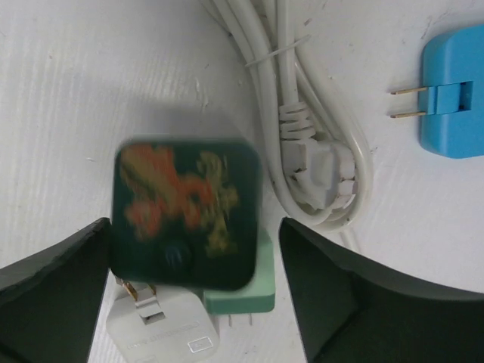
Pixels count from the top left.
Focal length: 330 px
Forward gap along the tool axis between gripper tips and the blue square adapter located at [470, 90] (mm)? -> 56 mm
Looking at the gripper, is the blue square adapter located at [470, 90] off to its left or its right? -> right
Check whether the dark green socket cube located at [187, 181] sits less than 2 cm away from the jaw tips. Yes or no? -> no
